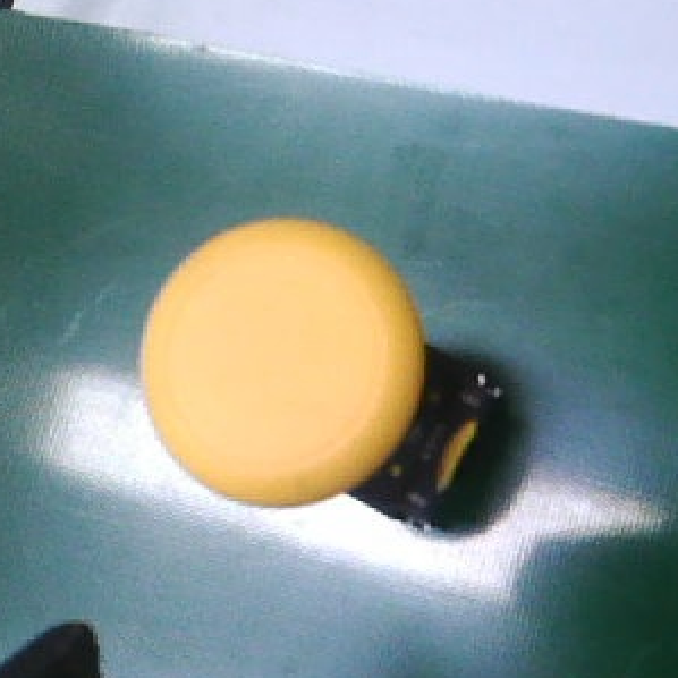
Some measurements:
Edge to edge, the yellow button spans 1.5 in.
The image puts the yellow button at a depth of 5.6 in.
